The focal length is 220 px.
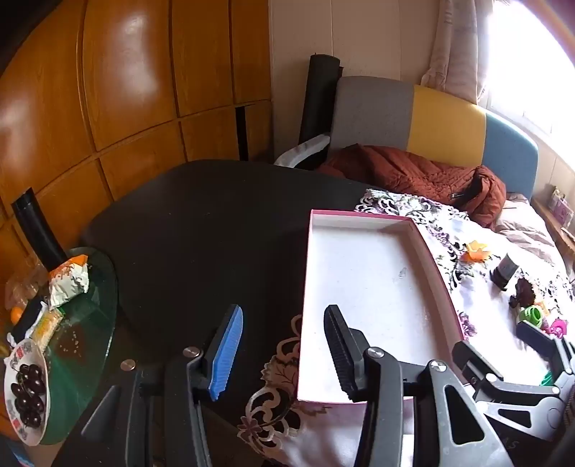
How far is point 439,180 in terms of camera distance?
24.55 inches

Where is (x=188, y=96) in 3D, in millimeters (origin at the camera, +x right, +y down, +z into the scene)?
(-406, -665, 715)

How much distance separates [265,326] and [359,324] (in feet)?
0.36

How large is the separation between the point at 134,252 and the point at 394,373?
44.3cm

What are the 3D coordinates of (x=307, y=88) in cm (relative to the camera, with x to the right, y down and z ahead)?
(13.9, -89.6, 97.6)

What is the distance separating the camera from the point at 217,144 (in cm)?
99.9

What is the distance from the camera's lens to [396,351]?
204mm

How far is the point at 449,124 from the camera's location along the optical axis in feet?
2.11

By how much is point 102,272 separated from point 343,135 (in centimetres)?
106.9

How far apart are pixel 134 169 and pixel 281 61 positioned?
3.731ft

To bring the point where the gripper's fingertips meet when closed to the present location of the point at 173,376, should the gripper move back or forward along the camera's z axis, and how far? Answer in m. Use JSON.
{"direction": "back", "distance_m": 0.071}

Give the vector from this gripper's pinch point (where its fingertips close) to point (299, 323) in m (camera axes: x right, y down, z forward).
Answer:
(0.020, 0.050, 0.115)

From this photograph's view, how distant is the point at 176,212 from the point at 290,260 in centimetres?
30.0

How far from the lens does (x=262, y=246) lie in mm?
352

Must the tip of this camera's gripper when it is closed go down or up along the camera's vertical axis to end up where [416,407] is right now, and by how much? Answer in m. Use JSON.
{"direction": "down", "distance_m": 0.025}

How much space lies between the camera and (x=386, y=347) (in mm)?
209

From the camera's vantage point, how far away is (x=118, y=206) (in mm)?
522

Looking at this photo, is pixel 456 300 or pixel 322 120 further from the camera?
pixel 322 120

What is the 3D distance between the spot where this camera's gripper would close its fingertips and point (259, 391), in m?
0.12

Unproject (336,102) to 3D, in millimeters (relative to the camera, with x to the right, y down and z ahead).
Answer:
(264, -724, 881)

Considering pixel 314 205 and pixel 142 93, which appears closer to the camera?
pixel 314 205

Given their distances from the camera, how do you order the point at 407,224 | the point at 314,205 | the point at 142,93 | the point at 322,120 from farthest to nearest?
the point at 322,120 > the point at 142,93 > the point at 314,205 > the point at 407,224

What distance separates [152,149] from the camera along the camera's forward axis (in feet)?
2.25

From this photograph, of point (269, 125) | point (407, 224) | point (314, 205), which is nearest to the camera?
point (407, 224)

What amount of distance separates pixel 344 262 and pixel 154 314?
28.2 centimetres

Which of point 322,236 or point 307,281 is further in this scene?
point 322,236

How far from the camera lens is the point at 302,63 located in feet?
3.30
